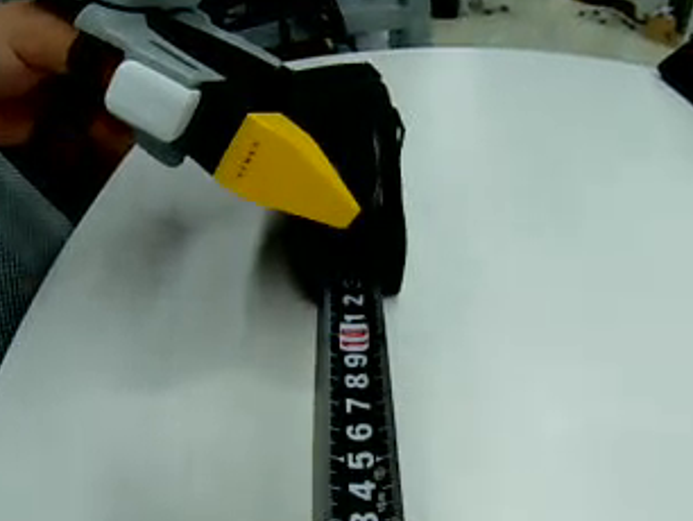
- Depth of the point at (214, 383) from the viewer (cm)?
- The point at (214, 383) sits about 18.0 cm away.
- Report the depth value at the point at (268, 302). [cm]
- I'd say 21.1 cm.
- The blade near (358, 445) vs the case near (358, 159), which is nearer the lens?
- the blade
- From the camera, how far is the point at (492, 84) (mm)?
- The camera is 384 mm from the point at (492, 84).
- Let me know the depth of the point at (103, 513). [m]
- Maybe 0.140 m.
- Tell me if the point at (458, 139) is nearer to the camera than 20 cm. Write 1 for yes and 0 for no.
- 0
